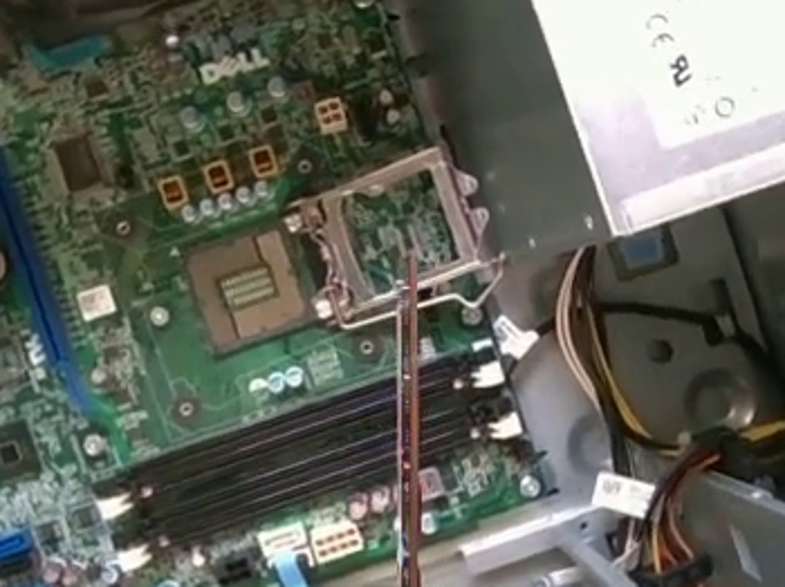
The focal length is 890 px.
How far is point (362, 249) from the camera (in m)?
0.348
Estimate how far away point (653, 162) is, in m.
0.209
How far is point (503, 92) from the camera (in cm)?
25.7
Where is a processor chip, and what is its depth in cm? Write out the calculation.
Position in the image: (247, 294)
Opposite edges: (197, 305), (297, 271)
Size in pixels = √((297 - 197)² + (305 - 271)²) = 106 px
True size ≈ 4.1 cm
Depth = focal length · true size / size in pixels = 890 · 4.1 / 106 = 34.4 cm
